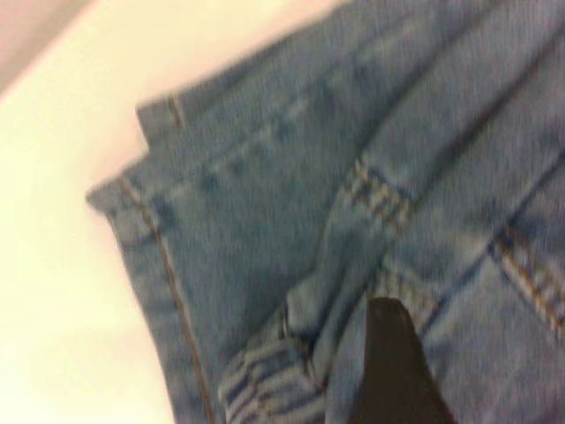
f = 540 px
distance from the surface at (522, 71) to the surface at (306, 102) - 3 inches
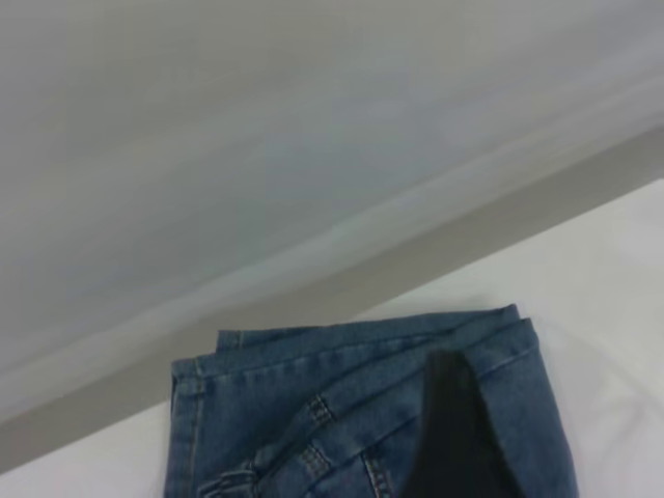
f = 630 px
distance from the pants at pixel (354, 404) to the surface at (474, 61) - 9 inches
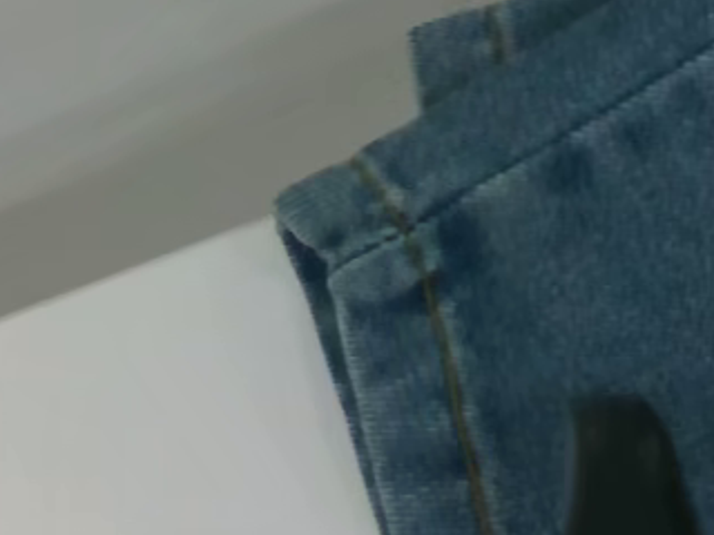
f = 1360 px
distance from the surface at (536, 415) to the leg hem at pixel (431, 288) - 1 inch
